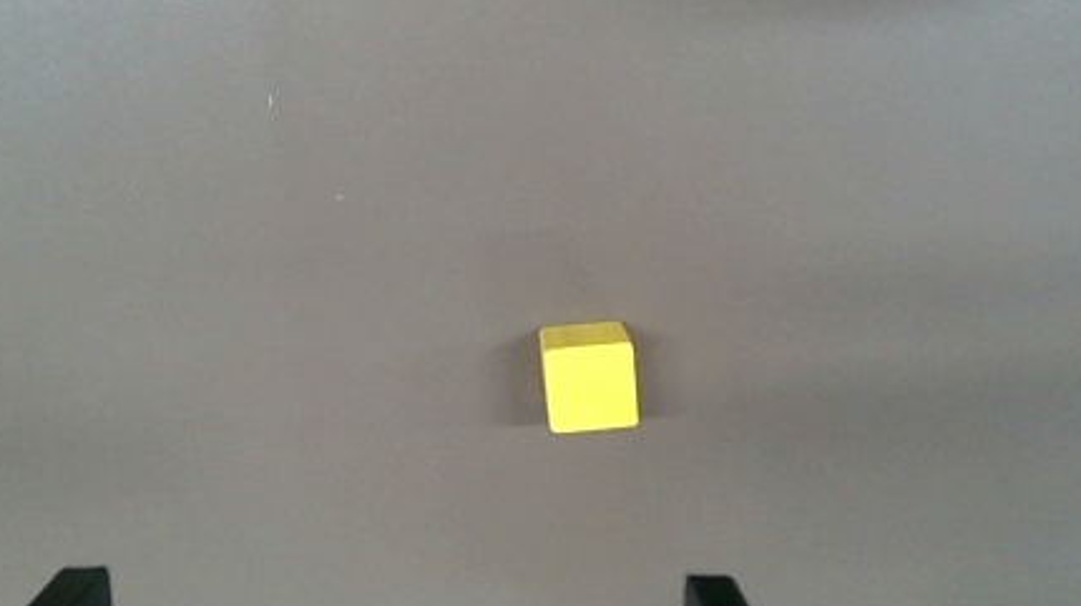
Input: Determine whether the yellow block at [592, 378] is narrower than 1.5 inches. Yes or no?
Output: No.
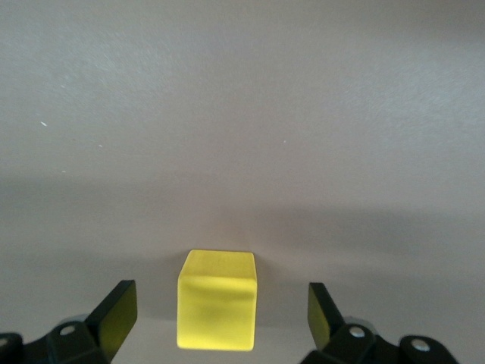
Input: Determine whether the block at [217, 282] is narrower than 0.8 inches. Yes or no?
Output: No.
